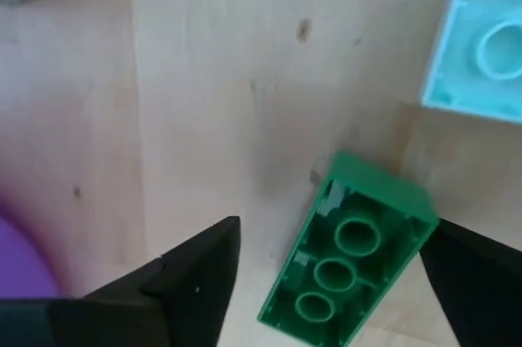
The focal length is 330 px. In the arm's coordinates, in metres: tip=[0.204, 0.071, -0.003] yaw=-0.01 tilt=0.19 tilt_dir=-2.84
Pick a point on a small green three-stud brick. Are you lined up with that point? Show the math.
Small green three-stud brick: at (349, 250)
Going straight down, the gripper lands at: (326, 225)
Error right in the image ≈ 0.009 m
Error up in the image ≈ 0.003 m
Image right, in the arm's axes = (cos(yaw), sin(yaw)) = (cos(-0.01), sin(-0.01)) = (1.000, -0.010)
Image up, in the arm's axes = (-sin(yaw), cos(yaw)) = (0.010, 1.000)
Move = error right * image right + error up * image up = 0.009 * (1.000, -0.010) + 0.003 * (0.010, 1.000) = (0.009, 0.003) m
Goal = tip + move = (0.204, 0.071) + (0.009, 0.003) = (0.213, 0.074) m
Length of the move = sqrt(0.009^2 + 0.003^2) = 0.009 m
Lined up (within 0.02 m)? 0.009 < 0.02, so yes
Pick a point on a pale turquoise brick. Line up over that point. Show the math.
Pale turquoise brick: at (520, 53)
Going straight down, the gripper lands at: (326, 225)
Error right in the image ≈ 0.043 m
Error up in the image ≈ 0.056 m
Image right, in the arm's axes = (cos(yaw), sin(yaw)) = (cos(-0.01), sin(-0.01)) = (1.000, -0.010)
Image up, in the arm's axes = (-sin(yaw), cos(yaw)) = (0.010, 1.000)
Move = error right * image right + error up * image up = 0.043 * (1.000, -0.010) + 0.056 * (0.010, 1.000) = (0.044, 0.056) m
Goal = tip + move = (0.204, 0.071) + (0.044, 0.056) = (0.248, 0.127) m
Length of the move = sqrt(0.044^2 + 0.056^2) = 0.071 m
Already lined up (within 0.02 m)? 0.071 >= 0.02, so no
